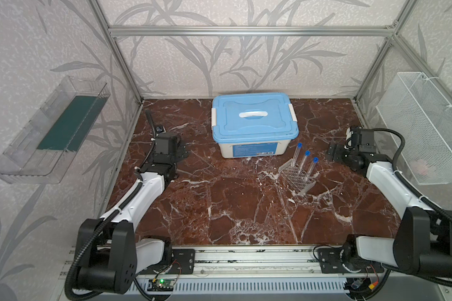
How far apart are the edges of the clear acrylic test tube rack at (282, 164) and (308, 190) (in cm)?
14.1
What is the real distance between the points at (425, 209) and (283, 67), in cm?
83.1
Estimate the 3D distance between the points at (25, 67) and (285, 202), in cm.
92.1
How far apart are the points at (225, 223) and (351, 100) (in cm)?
92.5
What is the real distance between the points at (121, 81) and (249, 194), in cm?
80.4
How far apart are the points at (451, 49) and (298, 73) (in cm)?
57.6
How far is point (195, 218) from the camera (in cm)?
84.7
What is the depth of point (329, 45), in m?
1.05
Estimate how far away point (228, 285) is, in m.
0.72
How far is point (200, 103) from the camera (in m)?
1.22
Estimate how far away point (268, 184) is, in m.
0.93
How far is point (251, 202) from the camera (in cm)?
88.7
